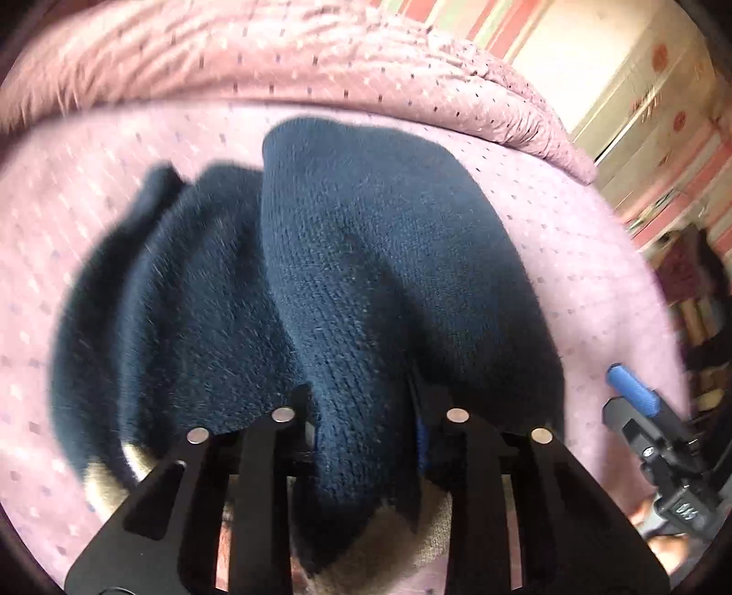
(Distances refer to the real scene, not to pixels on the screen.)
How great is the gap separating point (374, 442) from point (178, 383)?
8.3cm

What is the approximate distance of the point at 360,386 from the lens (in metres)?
0.087

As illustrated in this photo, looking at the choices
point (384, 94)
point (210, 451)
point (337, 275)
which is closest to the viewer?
point (210, 451)

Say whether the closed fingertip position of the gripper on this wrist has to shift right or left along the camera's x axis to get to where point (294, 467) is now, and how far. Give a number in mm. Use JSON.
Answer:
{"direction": "left", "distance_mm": 21}

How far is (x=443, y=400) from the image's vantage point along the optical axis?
0.284 ft

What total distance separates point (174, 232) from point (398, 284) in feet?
0.390

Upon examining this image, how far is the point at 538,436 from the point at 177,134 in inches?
15.12

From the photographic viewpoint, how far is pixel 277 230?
0.128 m

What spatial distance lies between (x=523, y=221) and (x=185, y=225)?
41.6cm

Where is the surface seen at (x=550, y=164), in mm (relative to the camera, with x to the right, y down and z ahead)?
(535, -374, 631)

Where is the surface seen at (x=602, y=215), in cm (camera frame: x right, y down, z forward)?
(74.8, -24.8, 63.4)

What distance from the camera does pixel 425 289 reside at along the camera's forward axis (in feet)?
0.429

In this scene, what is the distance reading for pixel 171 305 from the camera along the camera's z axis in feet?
0.353

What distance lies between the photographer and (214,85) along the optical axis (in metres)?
0.263

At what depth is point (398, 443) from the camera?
8.0cm

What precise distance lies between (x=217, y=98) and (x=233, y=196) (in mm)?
276

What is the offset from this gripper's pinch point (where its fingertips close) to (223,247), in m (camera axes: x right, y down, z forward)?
(-0.073, -0.059, 0.000)

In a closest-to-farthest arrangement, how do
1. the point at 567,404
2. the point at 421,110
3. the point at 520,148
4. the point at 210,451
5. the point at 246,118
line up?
the point at 210,451 → the point at 567,404 → the point at 246,118 → the point at 421,110 → the point at 520,148

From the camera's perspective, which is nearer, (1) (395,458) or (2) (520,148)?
(1) (395,458)

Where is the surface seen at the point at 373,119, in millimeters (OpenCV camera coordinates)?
(12, -263, 370)

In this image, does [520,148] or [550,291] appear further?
[520,148]

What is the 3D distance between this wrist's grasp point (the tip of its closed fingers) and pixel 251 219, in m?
0.103

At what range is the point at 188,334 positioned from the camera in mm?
106

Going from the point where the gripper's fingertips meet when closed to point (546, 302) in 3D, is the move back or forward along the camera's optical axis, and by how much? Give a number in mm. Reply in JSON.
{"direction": "forward", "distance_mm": 167}

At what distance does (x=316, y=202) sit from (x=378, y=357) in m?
0.084

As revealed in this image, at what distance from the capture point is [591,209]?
0.595m

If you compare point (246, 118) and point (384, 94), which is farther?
point (384, 94)
